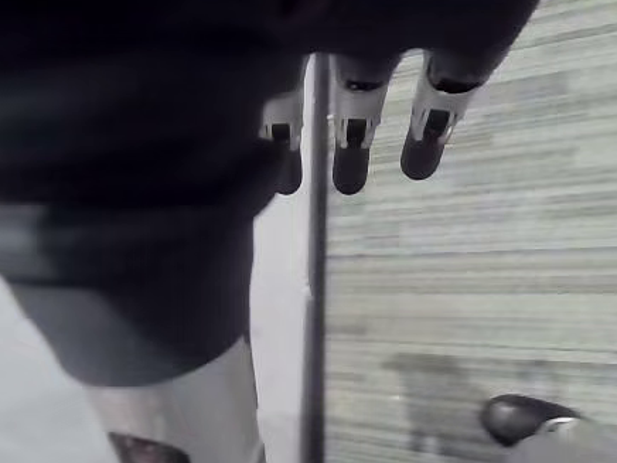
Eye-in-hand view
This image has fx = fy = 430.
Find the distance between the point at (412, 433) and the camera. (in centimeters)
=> about 53.8 cm
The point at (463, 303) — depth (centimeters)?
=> about 58.7 cm
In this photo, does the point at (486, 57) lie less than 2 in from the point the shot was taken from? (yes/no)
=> no
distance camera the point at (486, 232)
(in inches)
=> about 24.2 in
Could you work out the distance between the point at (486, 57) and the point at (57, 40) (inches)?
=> about 3.3 in
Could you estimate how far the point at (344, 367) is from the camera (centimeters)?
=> about 60.0 cm
